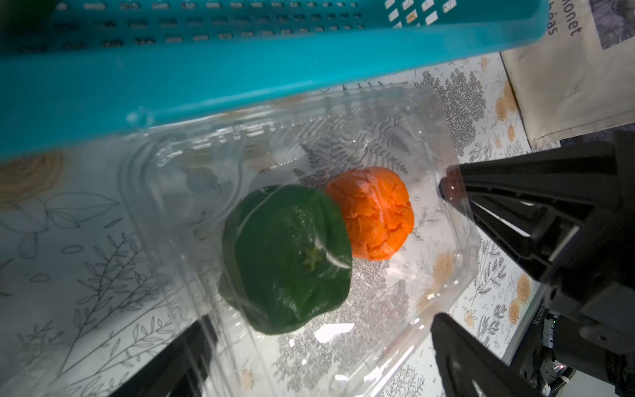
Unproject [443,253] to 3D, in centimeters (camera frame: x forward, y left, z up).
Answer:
(24.0, -13.1, -5.6)

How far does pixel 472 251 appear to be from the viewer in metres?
0.265

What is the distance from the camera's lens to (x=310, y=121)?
17.5 centimetres

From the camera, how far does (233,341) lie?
0.141 metres

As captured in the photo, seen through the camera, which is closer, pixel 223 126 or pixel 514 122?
pixel 223 126

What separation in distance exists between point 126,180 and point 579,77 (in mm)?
498

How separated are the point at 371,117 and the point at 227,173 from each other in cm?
13.4

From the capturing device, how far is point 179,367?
8.2 cm

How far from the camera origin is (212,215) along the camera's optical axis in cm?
13.9

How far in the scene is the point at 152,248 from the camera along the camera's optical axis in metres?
0.124

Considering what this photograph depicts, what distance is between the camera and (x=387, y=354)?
0.197 meters

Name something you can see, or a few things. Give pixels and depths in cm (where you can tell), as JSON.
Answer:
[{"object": "boxed green fruit", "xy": [285, 257]}, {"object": "boxed orange", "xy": [375, 212], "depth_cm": 13.7}, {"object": "clear container", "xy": [459, 240]}]

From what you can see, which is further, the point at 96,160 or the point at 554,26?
the point at 554,26

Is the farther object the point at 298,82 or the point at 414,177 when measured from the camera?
the point at 414,177

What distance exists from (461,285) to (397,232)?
172mm

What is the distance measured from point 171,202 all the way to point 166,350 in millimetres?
79

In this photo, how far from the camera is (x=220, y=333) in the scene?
0.138 meters

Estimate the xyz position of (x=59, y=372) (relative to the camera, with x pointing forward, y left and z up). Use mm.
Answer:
(105, 124, -78)
